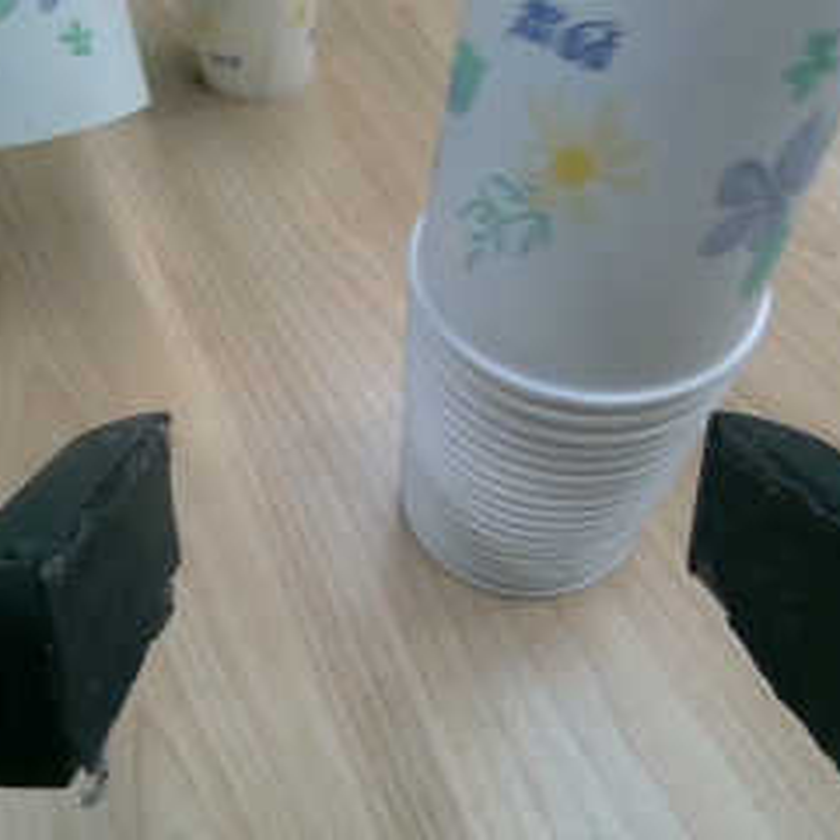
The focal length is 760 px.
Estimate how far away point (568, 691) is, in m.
0.200
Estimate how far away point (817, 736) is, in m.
0.076
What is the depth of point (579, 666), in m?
0.203
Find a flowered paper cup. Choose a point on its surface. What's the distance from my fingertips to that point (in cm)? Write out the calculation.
Where the fingertips would meet: at (433, 463), depth ≈ 11.2 cm
Flowered paper cup: at (645, 113), depth ≈ 9.8 cm
Forward = object depth - fingertip depth = 9.8 - 11.2 = -1.4 cm
Right of the fingertips ≈ 2.6 cm
Down from the fingertips ≈ -4.6 cm
Straight-line distance = √(forward² + right² + down²) = √((-1.4)² + 2.6² + (-4.6)²) = 5.5 cm
